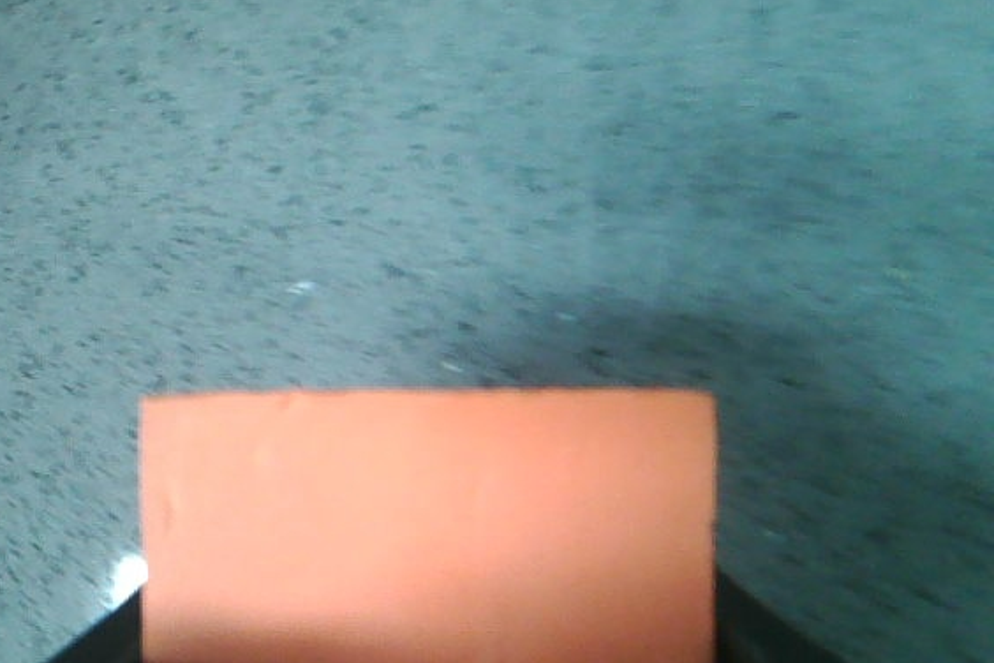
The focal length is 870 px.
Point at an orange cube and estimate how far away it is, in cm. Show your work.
Position in the image: (425, 575)
Endpoints: (143, 596), (714, 596)
Span in the image = 714 - 143 = 571 px
True span ≈ 5.7 cm
Distance from the camera = focal length * true span / span in the image = 870 * 5.7 / 571 = 8.7 cm
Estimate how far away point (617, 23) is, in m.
0.218
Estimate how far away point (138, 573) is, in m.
0.220
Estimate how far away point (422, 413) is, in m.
0.089
